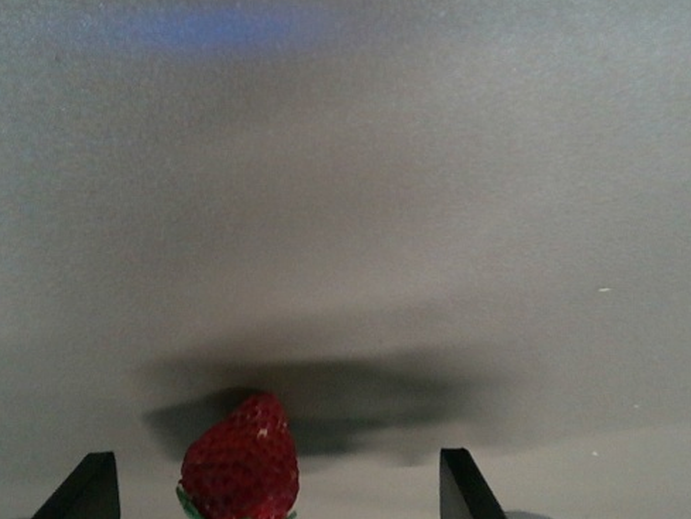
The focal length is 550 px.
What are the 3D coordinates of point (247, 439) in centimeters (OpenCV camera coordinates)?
(-2.6, 4.7, 14.3)

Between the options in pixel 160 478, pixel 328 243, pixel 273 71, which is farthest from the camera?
pixel 160 478

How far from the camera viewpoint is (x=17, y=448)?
163 mm

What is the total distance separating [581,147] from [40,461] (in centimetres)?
17.8

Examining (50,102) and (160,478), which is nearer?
(50,102)

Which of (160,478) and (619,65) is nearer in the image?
(619,65)

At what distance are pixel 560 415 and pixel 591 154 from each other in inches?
3.16

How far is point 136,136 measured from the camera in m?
0.115

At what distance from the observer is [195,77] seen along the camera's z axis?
0.110 metres

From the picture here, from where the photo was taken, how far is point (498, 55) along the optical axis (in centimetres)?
11.1

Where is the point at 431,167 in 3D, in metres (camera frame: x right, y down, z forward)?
(0.019, -0.020, 0.123)

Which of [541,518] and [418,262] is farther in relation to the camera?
[541,518]

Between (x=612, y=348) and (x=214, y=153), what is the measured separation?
0.116 m

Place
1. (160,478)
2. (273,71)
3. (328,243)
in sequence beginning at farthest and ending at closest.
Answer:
(160,478) > (328,243) > (273,71)

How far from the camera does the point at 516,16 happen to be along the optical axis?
0.107 meters

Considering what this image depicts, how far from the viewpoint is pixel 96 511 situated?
13.2 centimetres

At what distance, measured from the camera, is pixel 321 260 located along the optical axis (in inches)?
5.24

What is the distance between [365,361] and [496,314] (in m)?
0.037

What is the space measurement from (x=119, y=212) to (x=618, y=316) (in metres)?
0.128

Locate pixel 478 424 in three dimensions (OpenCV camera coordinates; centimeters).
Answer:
(3.9, 4.9, 16.4)

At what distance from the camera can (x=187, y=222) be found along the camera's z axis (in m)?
0.127

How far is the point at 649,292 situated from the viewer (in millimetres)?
142

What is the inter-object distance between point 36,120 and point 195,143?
34mm
